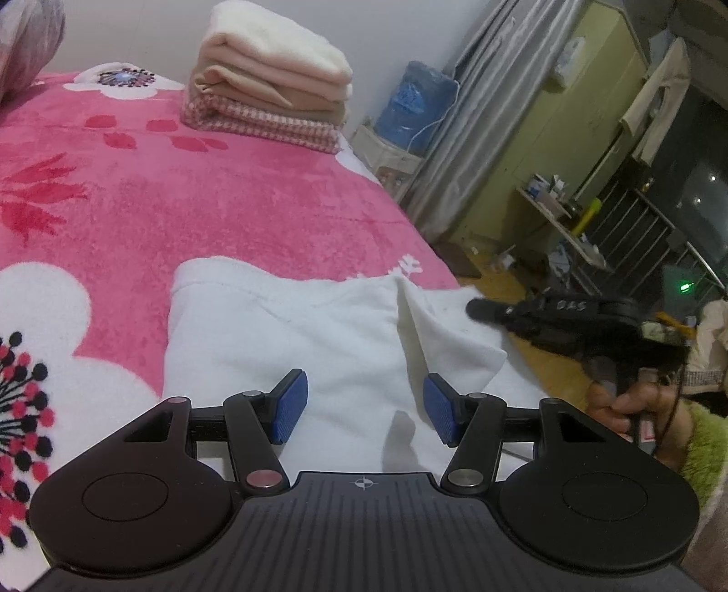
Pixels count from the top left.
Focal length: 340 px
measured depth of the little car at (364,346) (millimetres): Not in view.
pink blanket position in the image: (228,219)
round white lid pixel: Round white lid not found.
